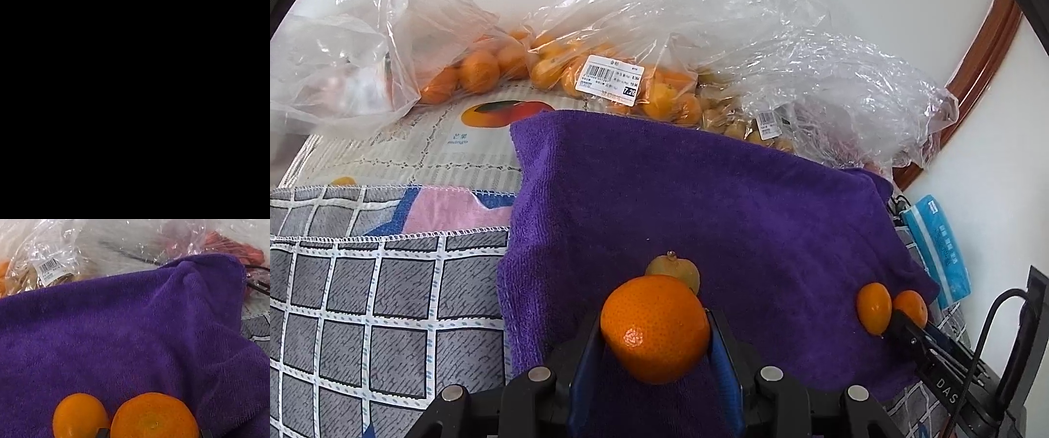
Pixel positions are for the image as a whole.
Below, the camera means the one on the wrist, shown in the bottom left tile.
Distance between the kumquat at (76, 426) and the surface at (87, 338) please
[metres] Answer: 0.101 m
Find the depth of the kumquat at (76, 426). [metres] Answer: 0.119 m
The surface at (7, 423) — depth? [metres] Answer: 0.151 m
If I'm looking through this camera, how far away is the surface at (33, 411)? [metres] Answer: 0.158 m
Guess how far the surface at (87, 338) is from the lens. [metres] Answer: 0.212 m
Need depth of the surface at (178, 271) from the camera. [metres] Answer: 0.217 m
